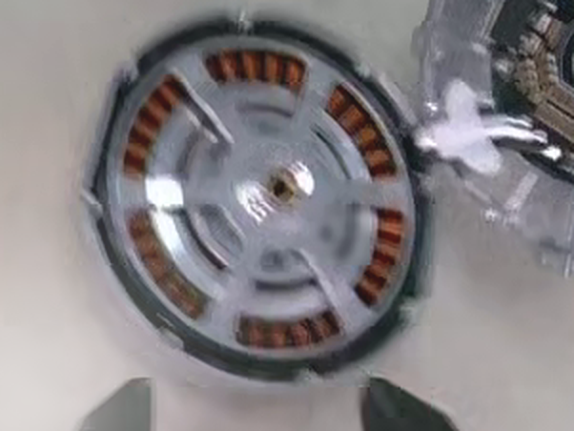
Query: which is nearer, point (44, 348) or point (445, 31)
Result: point (44, 348)
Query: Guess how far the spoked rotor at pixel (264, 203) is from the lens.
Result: approx. 184mm
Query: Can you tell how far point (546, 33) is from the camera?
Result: approx. 185mm
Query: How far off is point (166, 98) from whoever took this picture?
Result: approx. 184mm
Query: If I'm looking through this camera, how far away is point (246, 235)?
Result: approx. 180mm
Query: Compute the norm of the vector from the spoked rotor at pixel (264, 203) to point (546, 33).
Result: approx. 74mm
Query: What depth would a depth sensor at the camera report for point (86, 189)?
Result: approx. 170mm
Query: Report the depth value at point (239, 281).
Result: approx. 176mm
